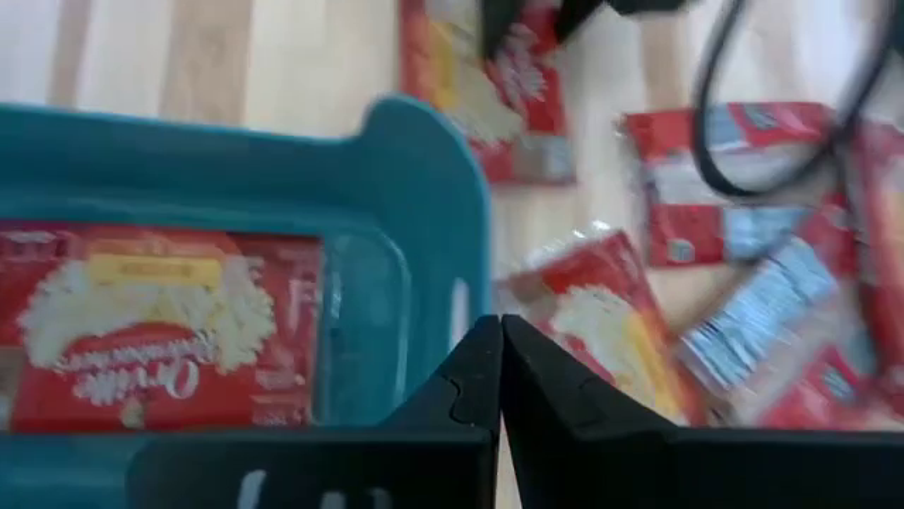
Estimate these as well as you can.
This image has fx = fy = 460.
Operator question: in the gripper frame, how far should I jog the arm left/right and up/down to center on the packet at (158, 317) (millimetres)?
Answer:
The gripper should go 158 millimetres left and 51 millimetres down.
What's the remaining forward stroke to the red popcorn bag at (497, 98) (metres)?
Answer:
About 0.223 metres along the axis.
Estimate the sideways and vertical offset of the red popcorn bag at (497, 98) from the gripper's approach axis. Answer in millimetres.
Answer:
Shift 16 millimetres right and 48 millimetres up.
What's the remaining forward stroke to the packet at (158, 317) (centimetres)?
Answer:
Roughly 10.5 centimetres.
